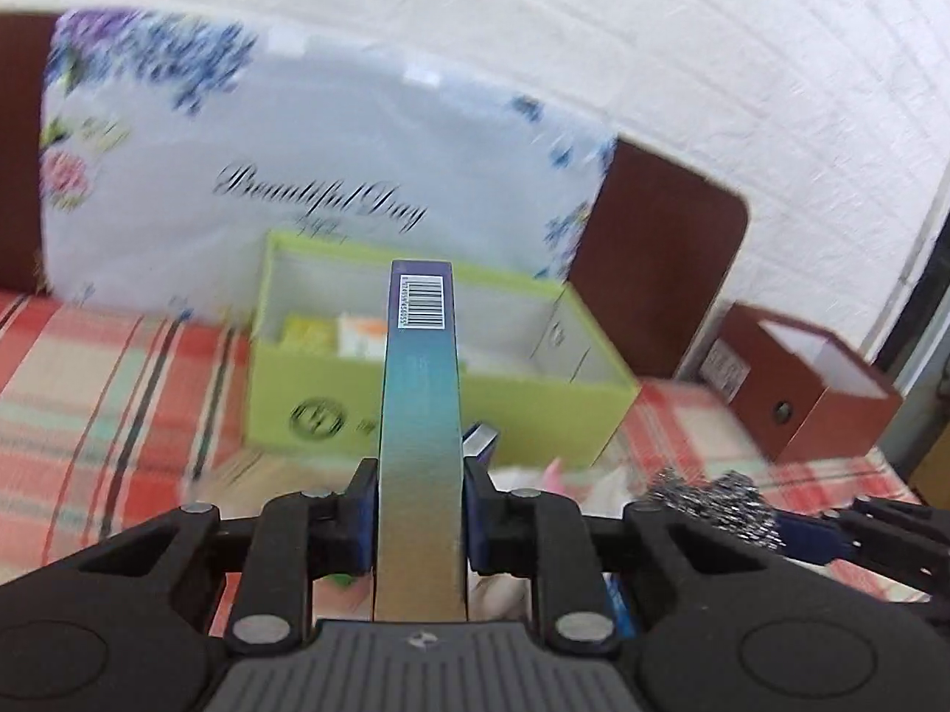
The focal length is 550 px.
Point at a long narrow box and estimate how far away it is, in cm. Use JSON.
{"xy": [420, 398], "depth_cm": 14.3}
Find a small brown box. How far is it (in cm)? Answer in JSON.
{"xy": [813, 391], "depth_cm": 47.4}
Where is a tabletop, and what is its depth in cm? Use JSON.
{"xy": [24, 413], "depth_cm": 30.4}
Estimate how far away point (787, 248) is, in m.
0.591
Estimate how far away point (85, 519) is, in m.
0.263
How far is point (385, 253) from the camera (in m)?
0.459
